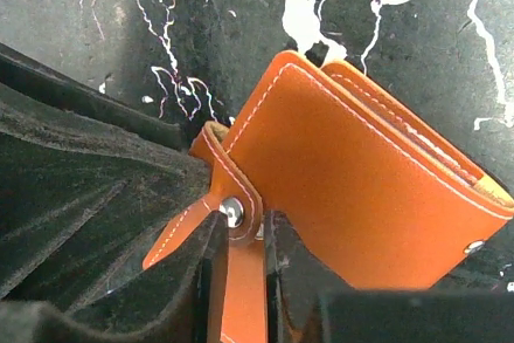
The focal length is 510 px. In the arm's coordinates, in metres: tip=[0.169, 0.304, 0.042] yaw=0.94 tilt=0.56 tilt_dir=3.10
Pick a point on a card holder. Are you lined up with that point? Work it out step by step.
Card holder: at (328, 156)
Where the gripper would land: (250, 211)
Gap right in the picture ≈ 0.022 m
Gap up in the picture ≈ 0.019 m
Picture right, in the arm's axes = (cos(yaw), sin(yaw)) = (cos(0.94), sin(0.94)) = (0.590, 0.808)
Picture up, in the arm's axes = (-sin(yaw), cos(yaw)) = (-0.808, 0.590)
Move = gap right × picture right + gap up × picture up = 0.022 × (0.590, 0.808) + 0.019 × (-0.808, 0.590) = (-0.002, 0.029) m
New position = tip + move = (0.169, 0.304) + (-0.002, 0.029) = (0.167, 0.333) m
Distance to move = √((-0.002)² + 0.029²) = 0.029 m
Lined up (within 0.02 m)? 0.029 ≥ 0.02, so no
